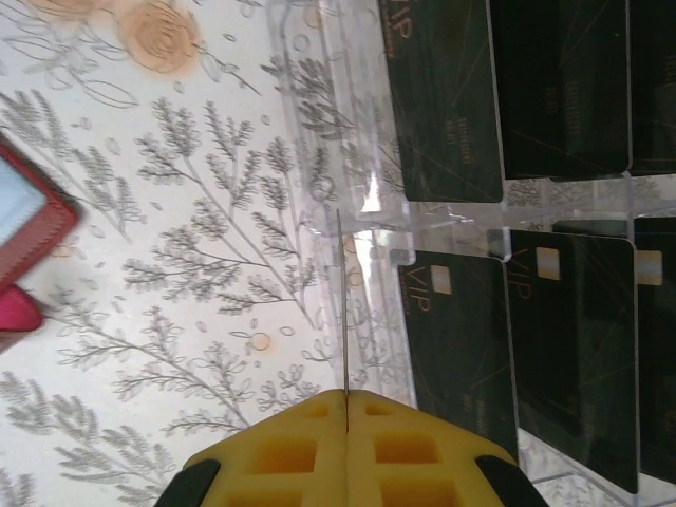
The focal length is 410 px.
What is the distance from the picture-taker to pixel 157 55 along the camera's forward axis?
6.61 inches

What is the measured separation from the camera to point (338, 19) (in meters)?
0.18

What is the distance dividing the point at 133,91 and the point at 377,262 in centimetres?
13.0

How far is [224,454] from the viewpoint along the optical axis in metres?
0.07

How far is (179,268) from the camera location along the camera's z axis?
185 mm

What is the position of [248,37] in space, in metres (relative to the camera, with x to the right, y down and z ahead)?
(-0.039, -0.091, 0.174)

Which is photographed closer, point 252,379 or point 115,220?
point 115,220

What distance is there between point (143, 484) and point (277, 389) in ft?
0.26

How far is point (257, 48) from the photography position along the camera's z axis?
0.17 m

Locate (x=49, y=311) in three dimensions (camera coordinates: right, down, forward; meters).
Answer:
(-0.127, 0.025, 0.177)

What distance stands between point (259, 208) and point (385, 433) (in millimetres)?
134

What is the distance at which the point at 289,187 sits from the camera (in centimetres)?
18.8

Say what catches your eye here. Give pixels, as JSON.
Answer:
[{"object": "credit card", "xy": [458, 343]}]

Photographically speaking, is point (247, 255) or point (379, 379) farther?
point (379, 379)

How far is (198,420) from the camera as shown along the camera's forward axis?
7.84 inches

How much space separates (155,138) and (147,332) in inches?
3.38

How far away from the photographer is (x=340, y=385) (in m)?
0.21

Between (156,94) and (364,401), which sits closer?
(364,401)
